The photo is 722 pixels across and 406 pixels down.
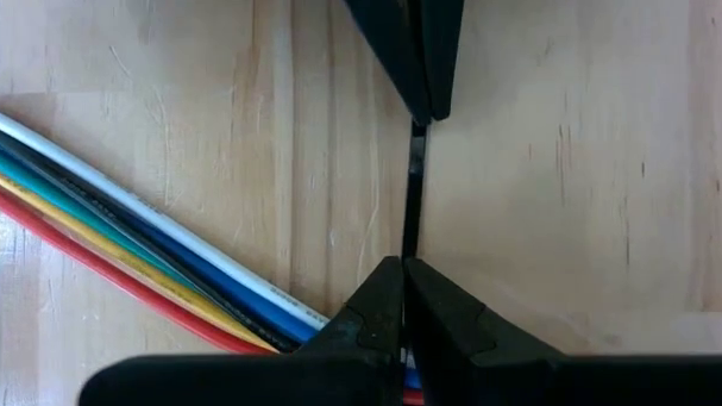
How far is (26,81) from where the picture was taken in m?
0.124

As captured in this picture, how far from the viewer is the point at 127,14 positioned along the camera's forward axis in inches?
4.84

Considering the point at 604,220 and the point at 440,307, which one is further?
the point at 604,220

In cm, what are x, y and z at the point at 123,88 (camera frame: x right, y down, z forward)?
(-7.5, -3.6, 12.2)

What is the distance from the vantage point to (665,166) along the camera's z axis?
109mm

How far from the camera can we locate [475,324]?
6.7 cm

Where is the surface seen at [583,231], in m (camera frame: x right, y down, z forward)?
(0.065, 0.008, 0.110)

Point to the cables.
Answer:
(126, 245)

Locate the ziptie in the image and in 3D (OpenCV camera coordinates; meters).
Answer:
[412,208], at (0.015, 0.002, 0.114)

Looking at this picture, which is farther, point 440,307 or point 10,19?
point 10,19

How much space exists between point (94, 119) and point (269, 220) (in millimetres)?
65

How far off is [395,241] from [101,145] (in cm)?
9.7

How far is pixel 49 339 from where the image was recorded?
121 millimetres

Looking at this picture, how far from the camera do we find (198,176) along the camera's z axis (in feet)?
0.393

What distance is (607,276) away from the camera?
0.109m

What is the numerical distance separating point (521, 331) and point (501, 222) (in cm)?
5.3

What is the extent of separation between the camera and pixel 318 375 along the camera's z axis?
0.035 meters

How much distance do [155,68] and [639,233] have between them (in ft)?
0.507
